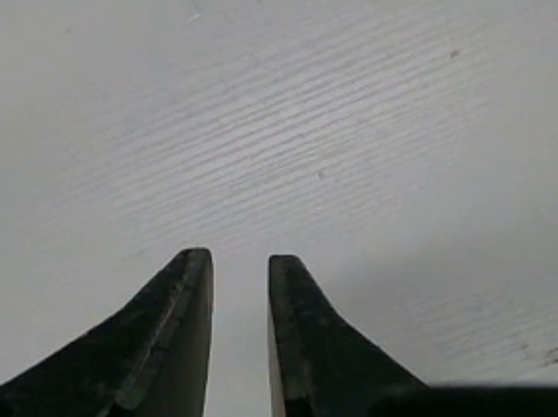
The camera is separated from the point at column 169, row 416 by 8.6 centimeters.
The depth at the point at column 333, row 234 is 32.6 centimeters.
The 3D distance between the point at column 74, row 360 and the point at column 196, row 74 comes to 25.2 centimeters.
Depth comparison of the point at column 196, row 74 and the point at column 74, row 360: the farther is the point at column 196, row 74.
From where the picture was taken, the point at column 103, row 36 is about 33.5 centimeters away.
The depth of the point at column 274, row 230 is 32.9 centimeters.
Judging by eye, the point at column 86, row 392 is 8.1 centimeters from the camera.
